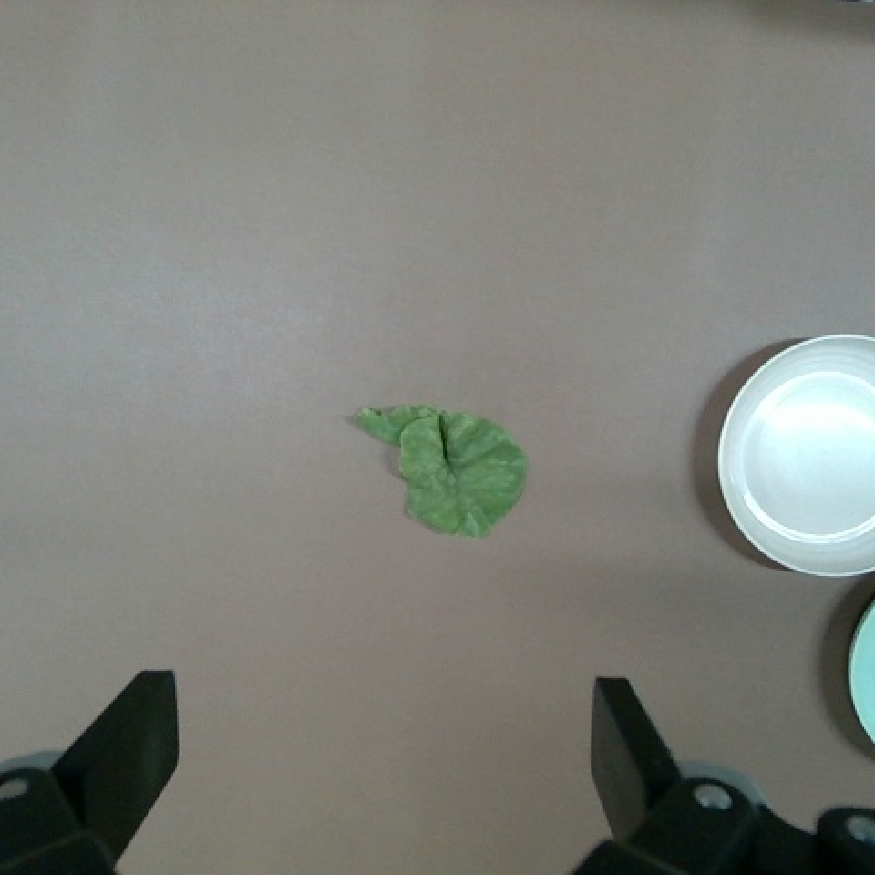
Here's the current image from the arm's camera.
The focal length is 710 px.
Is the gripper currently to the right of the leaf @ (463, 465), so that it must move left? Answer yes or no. no
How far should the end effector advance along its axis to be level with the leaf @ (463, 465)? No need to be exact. Moving straight along its axis, the tool tip reaches the level of the leaf @ (463, 465) after 42 cm.
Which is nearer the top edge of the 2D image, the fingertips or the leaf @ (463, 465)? The leaf @ (463, 465) is closer to the top edge than the fingertips.
